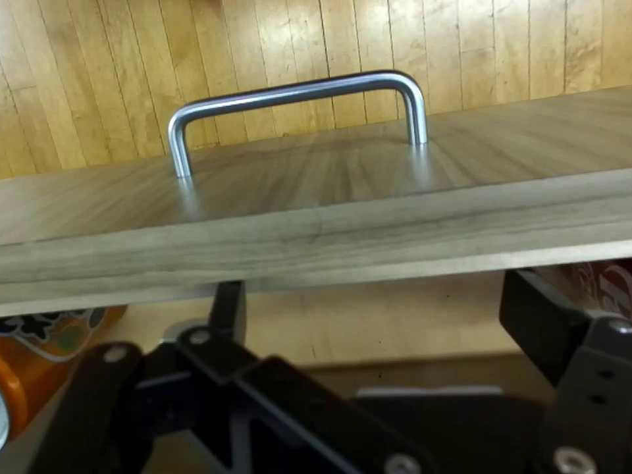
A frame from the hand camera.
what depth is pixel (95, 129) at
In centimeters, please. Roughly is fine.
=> Looks like 94cm.
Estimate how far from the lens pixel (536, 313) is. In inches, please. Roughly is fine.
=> 6in.
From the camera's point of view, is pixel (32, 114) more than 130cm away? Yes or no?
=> No
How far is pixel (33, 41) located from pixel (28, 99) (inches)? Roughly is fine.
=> It's about 4in.
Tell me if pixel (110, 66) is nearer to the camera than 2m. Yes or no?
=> Yes
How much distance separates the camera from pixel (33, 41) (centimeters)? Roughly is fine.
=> 89cm, roughly.
